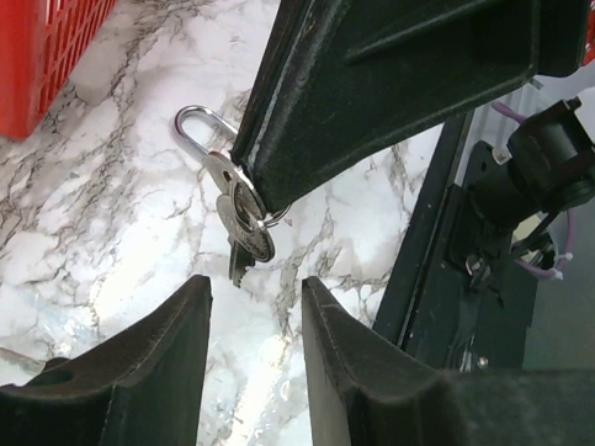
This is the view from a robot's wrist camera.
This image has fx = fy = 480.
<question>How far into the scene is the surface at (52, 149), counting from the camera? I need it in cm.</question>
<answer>37.1 cm, roughly.</answer>
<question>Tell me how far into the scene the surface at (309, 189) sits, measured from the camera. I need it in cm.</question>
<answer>That's 11.3 cm.</answer>
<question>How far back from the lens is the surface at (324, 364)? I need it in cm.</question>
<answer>About 8.7 cm from the camera.</answer>
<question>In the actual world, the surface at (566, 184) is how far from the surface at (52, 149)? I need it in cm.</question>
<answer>Straight line: 44.0 cm.</answer>
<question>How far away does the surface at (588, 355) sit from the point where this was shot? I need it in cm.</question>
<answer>Estimated at 51.7 cm.</answer>
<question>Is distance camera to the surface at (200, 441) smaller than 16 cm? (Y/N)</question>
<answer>N</answer>
